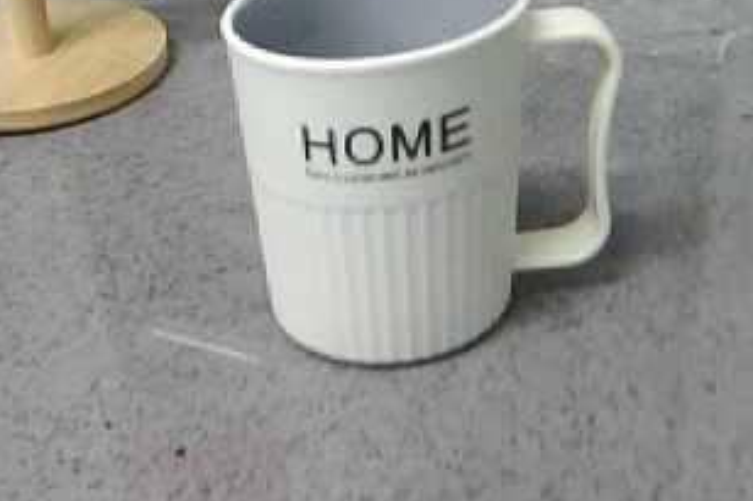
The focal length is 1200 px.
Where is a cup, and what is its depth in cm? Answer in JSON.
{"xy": [375, 62], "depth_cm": 29.8}
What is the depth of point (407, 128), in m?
0.309
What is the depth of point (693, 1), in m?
0.546
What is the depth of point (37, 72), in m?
0.543
